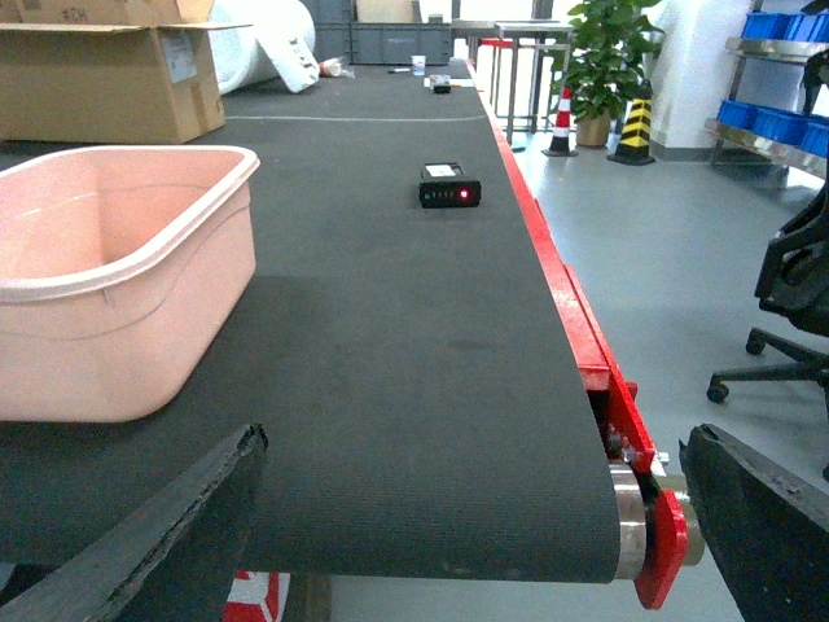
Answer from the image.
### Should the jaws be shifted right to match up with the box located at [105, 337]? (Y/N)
N

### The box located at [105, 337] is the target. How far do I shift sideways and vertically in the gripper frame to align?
Move the gripper 22.2 centimeters left and 10.9 centimeters down.

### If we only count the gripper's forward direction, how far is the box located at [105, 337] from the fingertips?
21.2 centimeters or so.

